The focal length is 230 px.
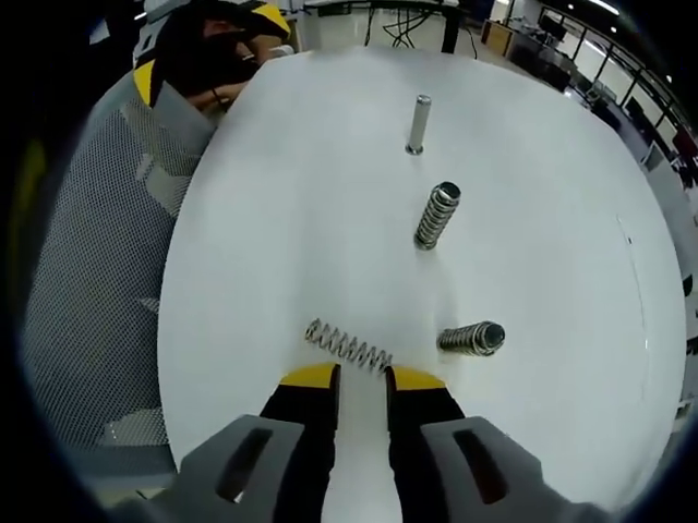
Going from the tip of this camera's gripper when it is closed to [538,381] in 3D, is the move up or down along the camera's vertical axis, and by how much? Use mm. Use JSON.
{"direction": "down", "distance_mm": 25}

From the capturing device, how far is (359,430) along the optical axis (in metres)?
0.115

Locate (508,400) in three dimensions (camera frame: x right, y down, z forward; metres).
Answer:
(0.104, 0.093, 0.114)

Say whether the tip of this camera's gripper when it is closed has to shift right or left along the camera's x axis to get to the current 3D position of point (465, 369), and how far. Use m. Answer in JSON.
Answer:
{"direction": "right", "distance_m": 0.064}

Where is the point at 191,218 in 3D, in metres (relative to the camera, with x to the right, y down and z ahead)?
(-0.159, -0.045, 0.175)

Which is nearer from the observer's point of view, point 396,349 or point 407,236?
point 396,349

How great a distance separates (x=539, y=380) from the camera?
0.381 feet

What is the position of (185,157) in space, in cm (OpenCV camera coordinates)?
(-20.9, -13.1, 19.8)

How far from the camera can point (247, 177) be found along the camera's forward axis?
0.187 metres

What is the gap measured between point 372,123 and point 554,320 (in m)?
0.249

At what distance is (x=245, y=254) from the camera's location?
6.24 inches

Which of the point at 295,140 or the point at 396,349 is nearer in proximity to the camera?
the point at 396,349

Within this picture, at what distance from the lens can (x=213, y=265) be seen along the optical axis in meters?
0.157

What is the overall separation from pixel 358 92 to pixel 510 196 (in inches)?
8.67

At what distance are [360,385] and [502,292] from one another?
0.115 m

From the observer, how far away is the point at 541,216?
0.537 ft

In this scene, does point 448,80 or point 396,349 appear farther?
point 448,80

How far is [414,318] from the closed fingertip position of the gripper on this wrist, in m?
0.044

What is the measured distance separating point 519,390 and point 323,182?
0.220m

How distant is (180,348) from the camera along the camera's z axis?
134 millimetres

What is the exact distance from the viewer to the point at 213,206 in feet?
0.582

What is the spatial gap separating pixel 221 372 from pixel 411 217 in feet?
0.582

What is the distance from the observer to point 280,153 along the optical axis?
195 millimetres

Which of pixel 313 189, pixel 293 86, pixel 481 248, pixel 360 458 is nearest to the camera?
pixel 360 458

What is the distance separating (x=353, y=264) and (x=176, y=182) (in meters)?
0.231

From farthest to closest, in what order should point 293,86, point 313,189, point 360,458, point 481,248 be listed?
point 293,86 > point 313,189 > point 481,248 > point 360,458

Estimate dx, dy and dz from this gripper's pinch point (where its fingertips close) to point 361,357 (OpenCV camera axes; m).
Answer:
(-0.002, -0.006, 0.006)
